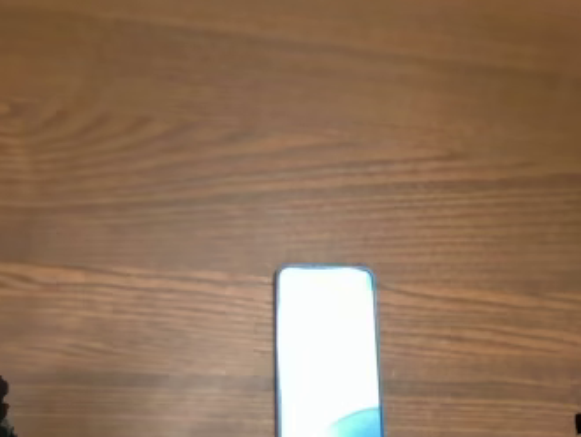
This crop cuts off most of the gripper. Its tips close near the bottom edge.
would 6in of forward travel leave the gripper short of the phone seen at x=326, y=325
Answer yes or no.
Answer: Yes
to reach the phone seen at x=326, y=325 do the jaws go right? Answer yes or no.
Answer: Yes
